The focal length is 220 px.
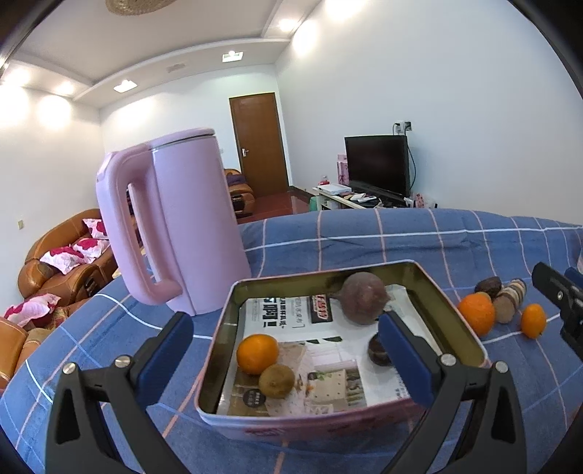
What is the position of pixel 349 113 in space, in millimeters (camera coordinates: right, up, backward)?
(653, 1374, -1886)

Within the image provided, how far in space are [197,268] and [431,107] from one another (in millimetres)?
1609

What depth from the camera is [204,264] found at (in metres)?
0.244

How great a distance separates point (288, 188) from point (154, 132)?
9.402 ft

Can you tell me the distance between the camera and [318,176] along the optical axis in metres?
3.042

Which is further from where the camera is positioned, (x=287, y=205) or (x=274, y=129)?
(x=274, y=129)

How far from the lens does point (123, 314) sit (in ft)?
0.781

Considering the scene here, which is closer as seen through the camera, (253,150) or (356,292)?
(356,292)

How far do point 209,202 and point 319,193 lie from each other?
2072 mm

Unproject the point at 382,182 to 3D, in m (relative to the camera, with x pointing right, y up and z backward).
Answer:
(0.762, 0.530, -1.579)

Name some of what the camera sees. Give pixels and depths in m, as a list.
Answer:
- kiwi [276, 380]: 0.142 m
- tall pink kettle [182, 226]: 0.217 m
- pink tin [452, 314]: 0.142 m
- round purple fruit [363, 298]: 0.187 m
- dark fruit [377, 352]: 0.149 m

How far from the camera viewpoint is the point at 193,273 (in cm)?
24.0

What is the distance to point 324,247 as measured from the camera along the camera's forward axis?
313mm

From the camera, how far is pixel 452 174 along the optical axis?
1.049 metres

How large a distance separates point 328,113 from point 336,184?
0.945 meters

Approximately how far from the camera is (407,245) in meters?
0.275

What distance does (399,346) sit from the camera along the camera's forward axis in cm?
7.8

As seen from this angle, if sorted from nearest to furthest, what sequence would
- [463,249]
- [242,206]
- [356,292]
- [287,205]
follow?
1. [356,292]
2. [463,249]
3. [242,206]
4. [287,205]
